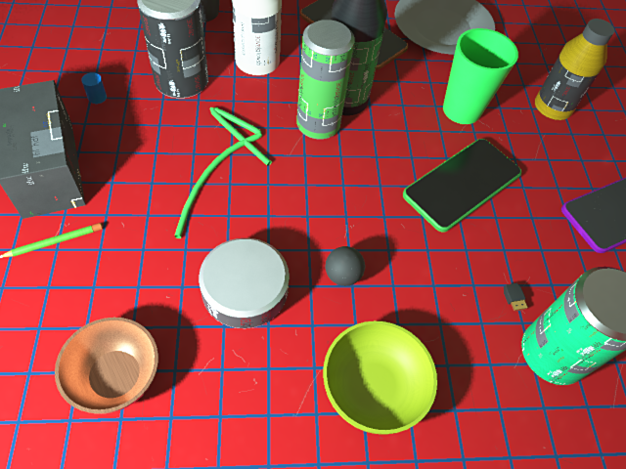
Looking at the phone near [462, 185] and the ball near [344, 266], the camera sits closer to the ball.
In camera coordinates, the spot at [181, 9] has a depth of 60.1 cm.
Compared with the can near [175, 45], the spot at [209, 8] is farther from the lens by 13.2 cm.
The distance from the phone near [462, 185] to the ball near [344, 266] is 19.3 cm.
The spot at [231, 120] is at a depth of 68.3 cm.
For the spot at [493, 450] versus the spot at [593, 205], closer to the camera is the spot at [493, 450].
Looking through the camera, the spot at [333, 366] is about 51.8 cm away.
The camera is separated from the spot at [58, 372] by 48.0 cm.
